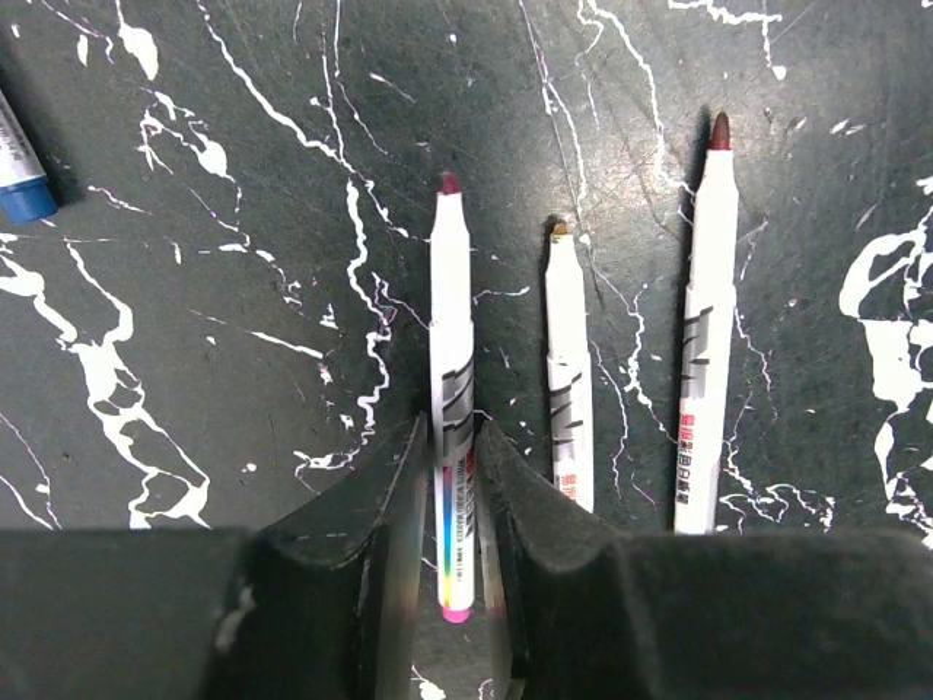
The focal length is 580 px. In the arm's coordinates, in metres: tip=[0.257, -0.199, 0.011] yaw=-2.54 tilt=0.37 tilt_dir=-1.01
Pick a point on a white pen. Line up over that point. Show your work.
White pen: at (710, 290)
Going straight down, the gripper lands at: (449, 426)
Gap right in the image ≈ 0.056 m
Gap up in the image ≈ 0.041 m
Image right, in the arm's axes = (cos(yaw), sin(yaw)) = (cos(-2.54), sin(-2.54)) = (-0.824, -0.566)
Image up, in the arm's axes = (-sin(yaw), cos(yaw)) = (0.566, -0.824)
Move = gap right × image right + gap up × image up = 0.056 × (-0.824, -0.566) + 0.041 × (0.566, -0.824) = (-0.023, -0.065) m
Goal = tip + move = (0.257, -0.199) + (-0.023, -0.065) = (0.234, -0.264) m
Length of the move = √((-0.023)² + (-0.065)²) = 0.069 m
Lined up before moving (within 0.02 m)? 0.069 ≥ 0.02, so no
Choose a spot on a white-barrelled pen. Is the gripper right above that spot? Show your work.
White-barrelled pen: at (452, 324)
Going straight down, the gripper lands at: (449, 426)
Gap right in the image ≈ 0.001 m
Gap up in the image ≈ 0.032 m
Image right, in the arm's axes = (cos(yaw), sin(yaw)) = (cos(-2.54), sin(-2.54)) = (-0.824, -0.566)
Image up, in the arm's axes = (-sin(yaw), cos(yaw)) = (0.566, -0.824)
Move = gap right × image right + gap up × image up = 0.001 × (-0.824, -0.566) + 0.032 × (0.566, -0.824) = (0.017, -0.027) m
Goal = tip + move = (0.257, -0.199) + (0.017, -0.027) = (0.274, -0.226) m
Length of the move = √(0.017² + (-0.027)²) = 0.032 m
Lined up (within 0.02 m)? 0.032 ≥ 0.02, so no
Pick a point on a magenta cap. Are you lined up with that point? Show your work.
Magenta cap: at (455, 616)
Going straight down, the gripper lands at: (449, 426)
Gap right in the image ≈ 0.001 m
Gap up in the image ≈ -0.066 m
Image right, in the arm's axes = (cos(yaw), sin(yaw)) = (cos(-2.54), sin(-2.54)) = (-0.824, -0.566)
Image up, in the arm's axes = (-sin(yaw), cos(yaw)) = (0.566, -0.824)
Move = gap right × image right + gap up × image up = 0.001 × (-0.824, -0.566) + (-0.066) × (0.566, -0.824) = (-0.038, 0.054) m
Goal = tip + move = (0.257, -0.199) + (-0.038, 0.054) = (0.219, -0.145) m
Length of the move = √((-0.038)² + 0.054²) = 0.066 m
Lined up (within 0.02 m)? 0.066 ≥ 0.02, so no
